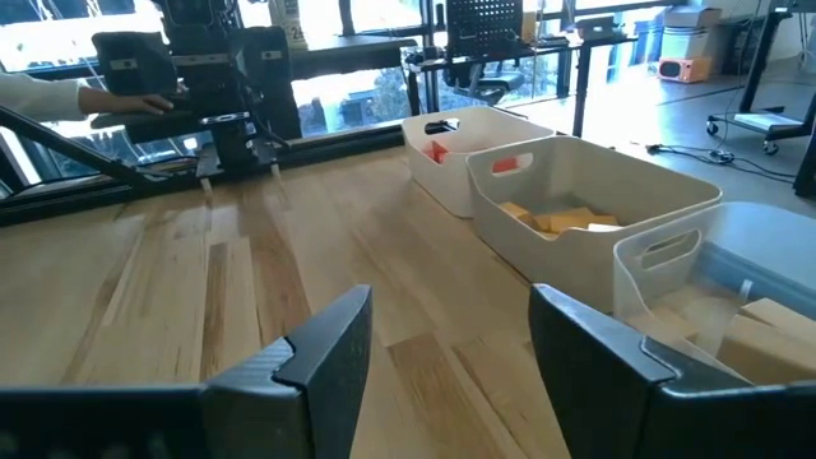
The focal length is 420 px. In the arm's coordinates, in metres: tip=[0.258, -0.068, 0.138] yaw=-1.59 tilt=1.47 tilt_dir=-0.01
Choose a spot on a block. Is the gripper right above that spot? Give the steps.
Block: pixel (766, 355)
Spot straight below the gripper: below the picture
Offset right in the picture ≈ 0.178 m
Offset up in the picture ≈ 0.087 m
Picture right, in the arm's axes = (cos(yaw), sin(yaw)) = (cos(-1.59), sin(-1.59)) = (-0.019, -1.000)
Picture up, in the arm's axes = (-sin(yaw), cos(yaw)) = (1.000, -0.019)
Move = offset right · picture right + offset up · picture up = 0.178 · (-0.019, -1.000) + 0.087 · (1.000, -0.019) = (0.084, -0.180) m
Goal = tip + move = (0.258, -0.068) + (0.084, -0.180) = (0.342, -0.248) m
Length of the move = √(0.084² + (-0.180)²) = 0.199 m
Lined up (within 0.02 m)? 0.199 ≥ 0.02, so no
